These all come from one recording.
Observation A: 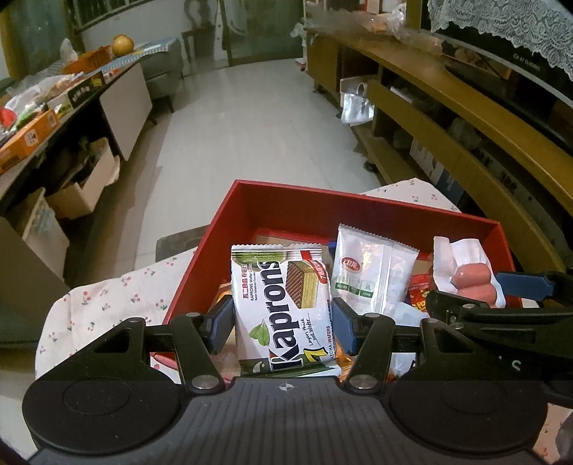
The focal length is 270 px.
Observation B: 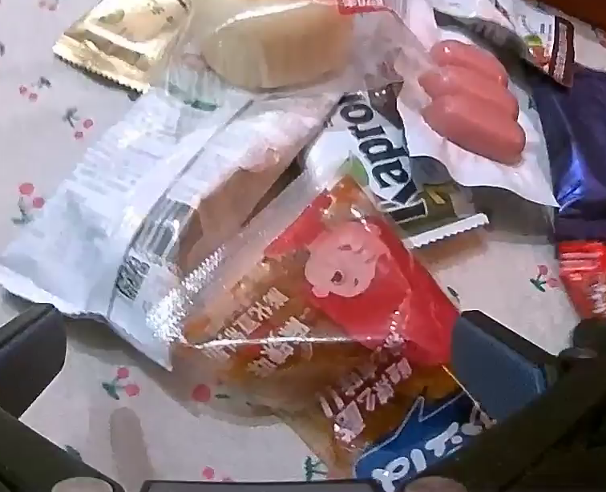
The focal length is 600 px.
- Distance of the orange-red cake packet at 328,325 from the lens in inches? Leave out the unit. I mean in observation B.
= 6.8
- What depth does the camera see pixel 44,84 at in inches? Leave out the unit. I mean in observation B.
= 9.1
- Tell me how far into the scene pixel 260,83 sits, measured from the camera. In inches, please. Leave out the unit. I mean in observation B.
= 8.5
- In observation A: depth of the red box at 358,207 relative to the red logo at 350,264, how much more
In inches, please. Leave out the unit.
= 2.2
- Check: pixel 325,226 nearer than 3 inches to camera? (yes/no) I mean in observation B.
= No.
